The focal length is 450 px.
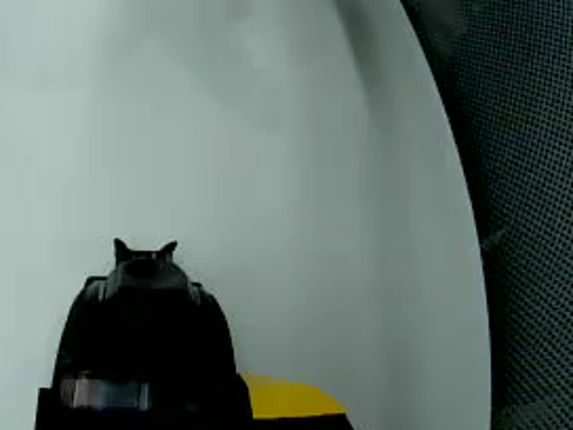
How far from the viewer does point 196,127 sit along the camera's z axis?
21.5 cm

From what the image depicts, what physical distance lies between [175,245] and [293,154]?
0.077 m

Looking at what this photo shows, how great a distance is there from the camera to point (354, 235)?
0.220 meters

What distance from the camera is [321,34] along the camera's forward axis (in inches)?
10.68

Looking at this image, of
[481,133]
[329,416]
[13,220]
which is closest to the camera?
[329,416]

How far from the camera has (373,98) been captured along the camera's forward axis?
10.30 inches

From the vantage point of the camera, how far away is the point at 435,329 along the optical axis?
0.708ft

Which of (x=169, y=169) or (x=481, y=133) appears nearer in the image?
(x=169, y=169)

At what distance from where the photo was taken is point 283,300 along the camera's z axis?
0.642 feet

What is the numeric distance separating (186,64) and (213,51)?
0.020 meters

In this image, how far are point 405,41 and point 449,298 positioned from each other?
0.576 ft

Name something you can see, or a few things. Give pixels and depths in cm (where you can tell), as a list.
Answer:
- tape measure [140, 416]: 7.4 cm
- end hook [148, 253]

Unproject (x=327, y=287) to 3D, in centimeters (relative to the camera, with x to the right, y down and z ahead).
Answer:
(2.0, 3.3, 20.5)

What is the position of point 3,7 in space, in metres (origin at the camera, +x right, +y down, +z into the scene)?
(-0.165, -0.127, 0.209)

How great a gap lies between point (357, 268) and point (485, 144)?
0.523 ft

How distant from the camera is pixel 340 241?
0.709ft

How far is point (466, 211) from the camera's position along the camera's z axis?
25.1 cm

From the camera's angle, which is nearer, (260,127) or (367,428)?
(367,428)
